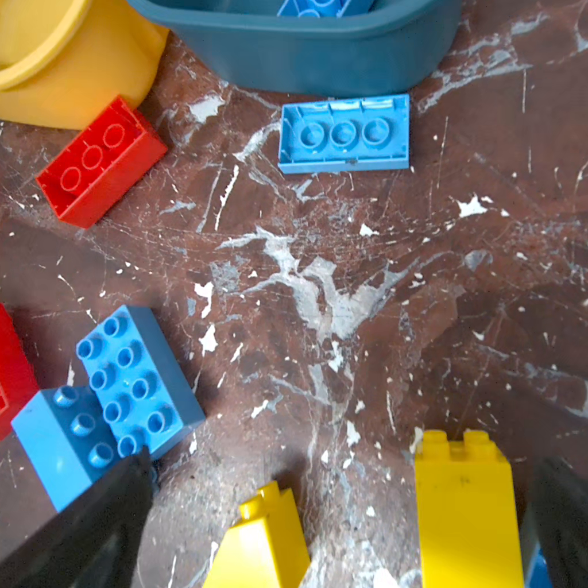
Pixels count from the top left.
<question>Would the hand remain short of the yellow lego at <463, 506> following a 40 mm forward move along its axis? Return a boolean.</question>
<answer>False</answer>
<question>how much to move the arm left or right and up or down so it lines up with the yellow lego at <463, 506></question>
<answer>44 mm to the right, 42 mm down</answer>
